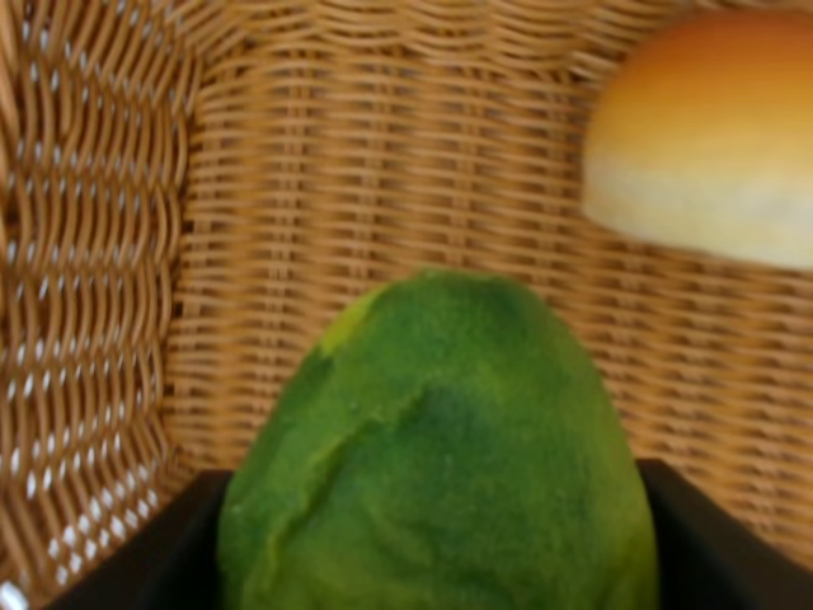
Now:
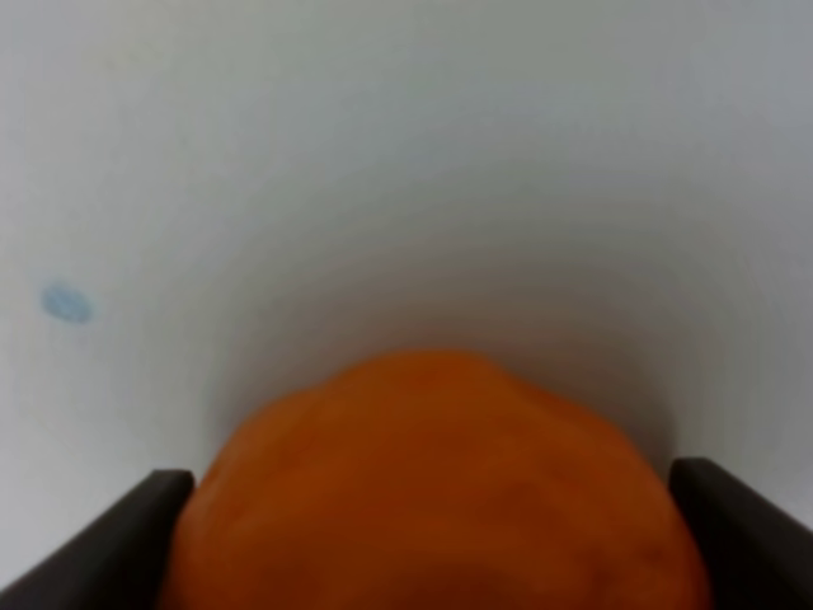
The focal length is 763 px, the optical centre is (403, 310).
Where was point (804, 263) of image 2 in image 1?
out of view
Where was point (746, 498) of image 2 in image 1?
on the gripper
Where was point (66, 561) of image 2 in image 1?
on the gripper
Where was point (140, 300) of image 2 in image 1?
out of view
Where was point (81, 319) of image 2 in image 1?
out of view
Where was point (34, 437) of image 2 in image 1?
out of view
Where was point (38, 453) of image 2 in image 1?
out of view
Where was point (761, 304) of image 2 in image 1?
out of view
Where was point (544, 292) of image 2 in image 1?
out of view
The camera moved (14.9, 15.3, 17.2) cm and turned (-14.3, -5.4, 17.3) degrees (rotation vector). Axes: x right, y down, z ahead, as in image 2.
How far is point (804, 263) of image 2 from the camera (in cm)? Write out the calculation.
Match in image 1: out of view, so can't triangulate
Estimated depth ≈ 11.9 cm
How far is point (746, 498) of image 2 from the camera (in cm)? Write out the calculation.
Match in image 1: it moves with the camera, so can't triangulate
Estimated depth ≈ 10.6 cm
